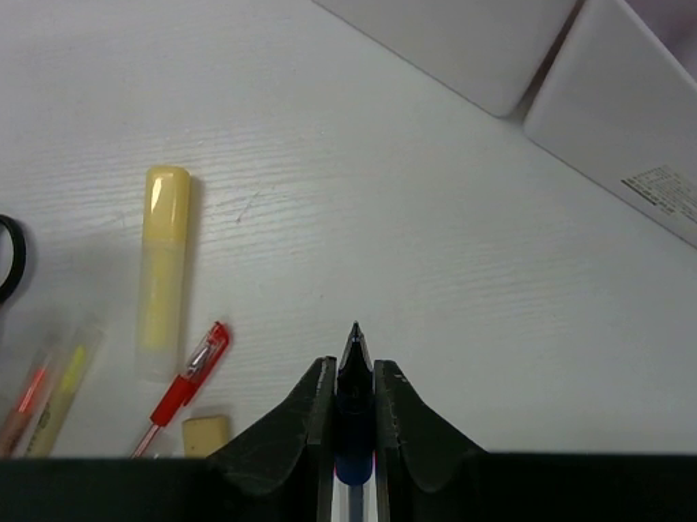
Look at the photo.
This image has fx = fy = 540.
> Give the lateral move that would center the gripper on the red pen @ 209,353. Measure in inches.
I'd say 3.1 inches to the left.
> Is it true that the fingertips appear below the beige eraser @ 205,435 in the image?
No.
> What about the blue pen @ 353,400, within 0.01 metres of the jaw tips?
no
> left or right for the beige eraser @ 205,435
Left for the beige eraser @ 205,435.
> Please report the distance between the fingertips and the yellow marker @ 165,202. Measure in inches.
Around 7.4 inches to the yellow marker @ 165,202.
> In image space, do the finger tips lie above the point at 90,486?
Yes.
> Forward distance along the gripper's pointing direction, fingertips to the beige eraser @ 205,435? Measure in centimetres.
It's 4.9 centimetres.
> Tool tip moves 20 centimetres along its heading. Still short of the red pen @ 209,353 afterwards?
no
